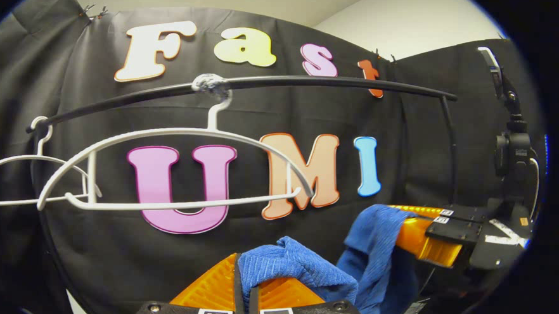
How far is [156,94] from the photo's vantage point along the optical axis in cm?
21.4

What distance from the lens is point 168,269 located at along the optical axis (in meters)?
0.43

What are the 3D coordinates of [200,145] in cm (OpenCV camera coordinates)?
(-21.5, -3.8, 52.5)

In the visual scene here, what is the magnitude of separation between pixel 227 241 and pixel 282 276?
483 mm

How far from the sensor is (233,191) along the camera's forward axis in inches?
21.65

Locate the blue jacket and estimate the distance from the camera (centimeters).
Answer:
(308, 270), 11.9 centimeters

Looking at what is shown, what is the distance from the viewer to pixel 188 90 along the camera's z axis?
0.728 ft

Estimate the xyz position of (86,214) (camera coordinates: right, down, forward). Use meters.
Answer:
(-0.519, 0.183, 0.343)

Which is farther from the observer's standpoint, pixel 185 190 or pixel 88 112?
pixel 185 190

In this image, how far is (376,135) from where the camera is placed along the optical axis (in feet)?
2.61

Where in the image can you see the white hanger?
(169, 168)

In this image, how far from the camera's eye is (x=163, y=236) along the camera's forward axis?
1.454ft

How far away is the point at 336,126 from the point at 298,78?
1.672 feet

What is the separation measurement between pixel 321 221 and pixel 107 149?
729 mm

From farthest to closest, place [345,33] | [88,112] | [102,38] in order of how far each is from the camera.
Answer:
[345,33] → [102,38] → [88,112]

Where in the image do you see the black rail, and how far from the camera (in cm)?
(321,83), 25.3 cm

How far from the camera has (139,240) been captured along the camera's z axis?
409 millimetres

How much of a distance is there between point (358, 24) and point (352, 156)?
1.38m

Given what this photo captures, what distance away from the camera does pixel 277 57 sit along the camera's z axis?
0.67m

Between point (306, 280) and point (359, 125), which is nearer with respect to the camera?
point (306, 280)
